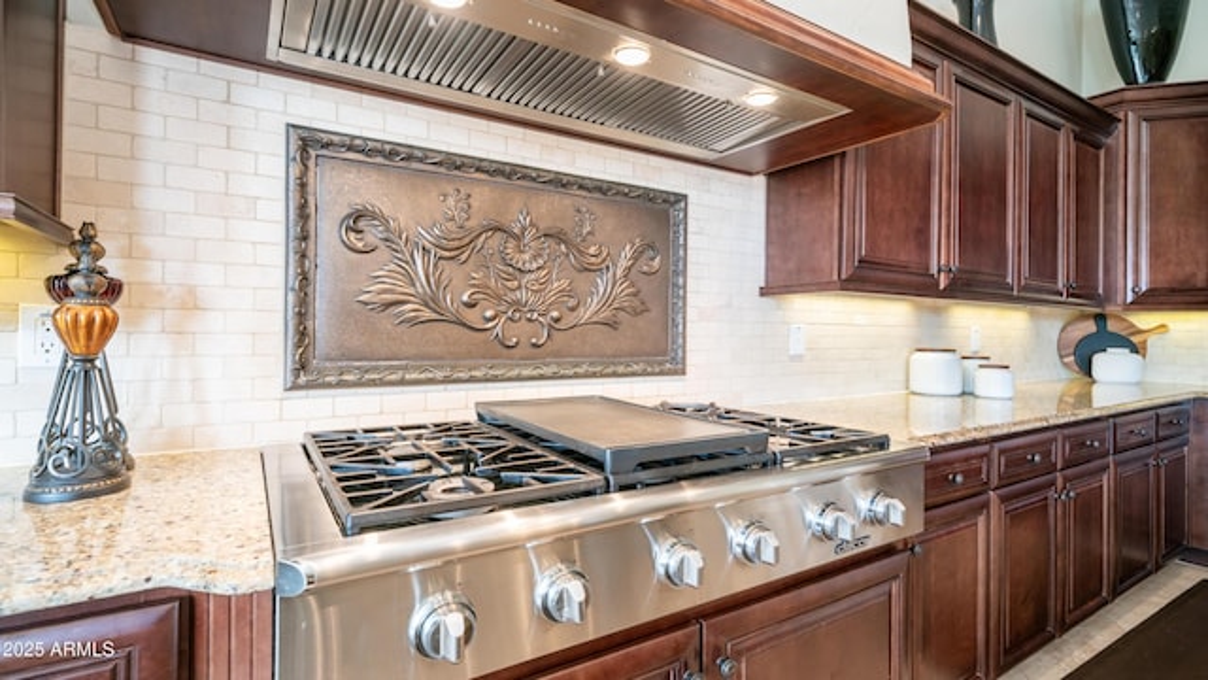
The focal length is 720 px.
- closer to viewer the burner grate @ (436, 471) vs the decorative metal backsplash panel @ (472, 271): burner grate
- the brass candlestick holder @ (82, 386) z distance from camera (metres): 1.1
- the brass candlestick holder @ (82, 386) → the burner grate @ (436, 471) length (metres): 0.6
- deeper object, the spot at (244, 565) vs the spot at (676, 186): spot at (676, 186)
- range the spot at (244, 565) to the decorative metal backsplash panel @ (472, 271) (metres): 0.9
